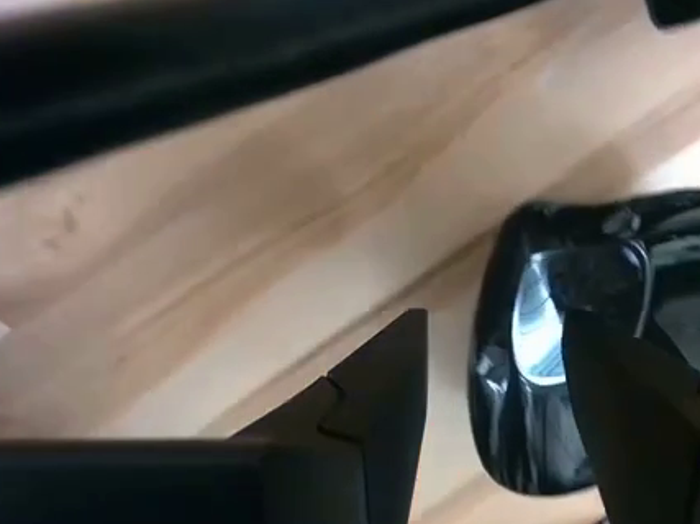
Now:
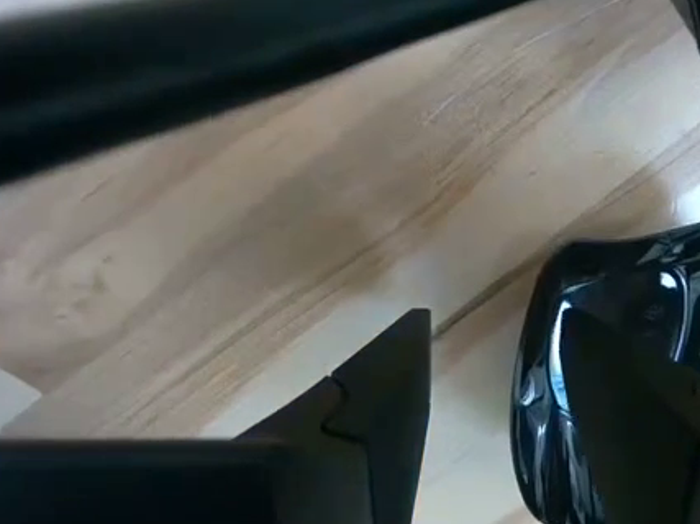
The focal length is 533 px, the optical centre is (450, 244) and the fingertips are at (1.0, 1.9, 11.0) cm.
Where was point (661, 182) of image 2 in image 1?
[626, 156]
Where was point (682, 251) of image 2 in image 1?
[640, 225]
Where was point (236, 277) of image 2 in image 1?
[206, 224]
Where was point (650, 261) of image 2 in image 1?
[611, 234]
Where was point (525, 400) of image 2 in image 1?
[481, 367]
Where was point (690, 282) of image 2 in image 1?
[650, 256]
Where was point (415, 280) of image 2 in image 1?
[380, 242]
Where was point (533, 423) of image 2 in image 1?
[491, 391]
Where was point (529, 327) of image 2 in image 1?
[486, 294]
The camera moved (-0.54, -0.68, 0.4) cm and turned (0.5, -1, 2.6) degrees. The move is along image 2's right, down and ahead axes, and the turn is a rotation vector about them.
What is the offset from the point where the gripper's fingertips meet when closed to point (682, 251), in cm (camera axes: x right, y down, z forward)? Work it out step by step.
In image 1: (640, 225)
Lens distortion: small
With the camera's turn undone = (640, 225) rotated by (-0.5, 1, -2.6) degrees = (650, 221)
Shift in x = 650 − 682 = -32 px
Pixels from centre = 650 − 450 = 200 px
Depth = (focal length × move right − pixels from centre × move ahead) / shift = (533 × (-0.54) − 200 × 0.4) / (-32) = (-287.82 − 80) / (-32) = -367.82 / (-32) = 11.5 cm
Right of the camera = (x − centre x) × depth / focal length = (682 − 450) × 11.5 / 533 = 5.0 cm
Down from the camera = (y − centre y) × depth / focal length = (251 − 244) × 11.5 / 533 = 0.2 cm
Offset = (right, down, depth) − fingertips = (5.0, 0.2, 11.5) − (1.0, 1.9, 11.0) = (4.0, -1.7, 0.5) cm
Between the fingers? maybe
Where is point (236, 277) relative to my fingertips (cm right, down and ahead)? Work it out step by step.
In image 1: (206, 224)
Lens distortion: small
With the camera's turn undone = (206, 224) rotated by (-0.5, 1, -2.6) degrees = (217, 240)
Shift in y = 240 − 277 = -37 px
Pixels from centre = 240 − 244 = -4 px
Depth = (focal length × move down − pixels from centre × move ahead) / shift = (533 × (-0.68) − (-4) × 0.4) / (-37) = (-362.44 − (-1.6)) / (-37) = -360.84 / (-37) = 9.8 cm
Right of the camera = (x − centre x) × depth / focal length = (236 − 450) × 9.8 / 533 = -3.9 cm
Down from the camera = (y − centre y) × depth / focal length = (277 − 244) × 9.8 / 533 = 0.6 cm
Offset = (right, down, depth) − fingertips = (-3.9, 0.6, 9.8) − (1.0, 1.9, 11.0) = (-4.9, -1.3, -1.2) cm
Between the fingers? maybe
